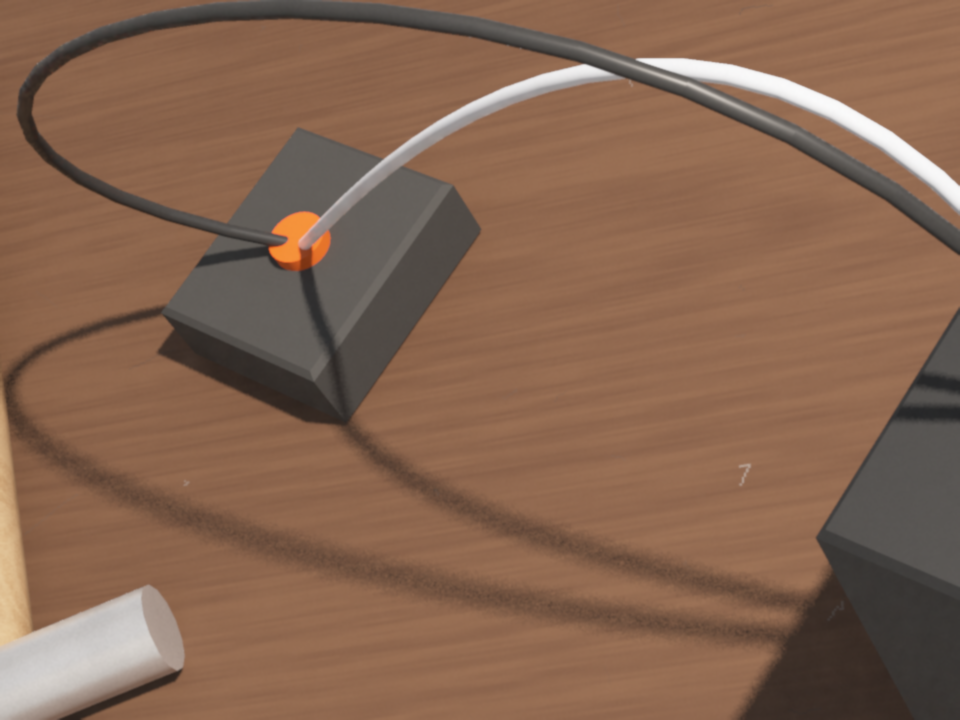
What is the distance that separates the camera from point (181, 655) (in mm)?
738

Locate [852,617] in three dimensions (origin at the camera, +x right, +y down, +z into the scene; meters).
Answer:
(0.100, 0.069, 0.667)

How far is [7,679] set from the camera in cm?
72.7

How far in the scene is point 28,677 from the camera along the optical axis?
0.726 metres

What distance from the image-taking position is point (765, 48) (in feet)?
2.569

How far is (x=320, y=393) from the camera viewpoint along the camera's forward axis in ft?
2.462

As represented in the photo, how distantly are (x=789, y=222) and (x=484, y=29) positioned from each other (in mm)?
276

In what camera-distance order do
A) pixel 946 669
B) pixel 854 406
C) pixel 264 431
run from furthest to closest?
1. pixel 264 431
2. pixel 854 406
3. pixel 946 669

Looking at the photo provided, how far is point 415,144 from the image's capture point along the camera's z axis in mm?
600

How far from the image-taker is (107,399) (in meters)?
0.806

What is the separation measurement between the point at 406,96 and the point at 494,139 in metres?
0.041

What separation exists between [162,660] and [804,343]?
207 millimetres

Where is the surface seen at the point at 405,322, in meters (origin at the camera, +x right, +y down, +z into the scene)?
(-0.023, -0.012, 0.769)

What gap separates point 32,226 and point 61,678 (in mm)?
198

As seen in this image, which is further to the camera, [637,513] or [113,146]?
[113,146]

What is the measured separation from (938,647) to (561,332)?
0.220 m

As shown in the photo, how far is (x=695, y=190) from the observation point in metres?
0.763

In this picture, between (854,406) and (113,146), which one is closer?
(854,406)

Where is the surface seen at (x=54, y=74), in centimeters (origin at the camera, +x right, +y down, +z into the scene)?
(-15.3, -10.3, 89.9)

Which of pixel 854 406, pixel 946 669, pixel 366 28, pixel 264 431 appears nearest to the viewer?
pixel 946 669

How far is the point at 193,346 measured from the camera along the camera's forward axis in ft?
2.603

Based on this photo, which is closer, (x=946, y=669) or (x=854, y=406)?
(x=946, y=669)

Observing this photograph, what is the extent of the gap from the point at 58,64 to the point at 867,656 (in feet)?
0.851
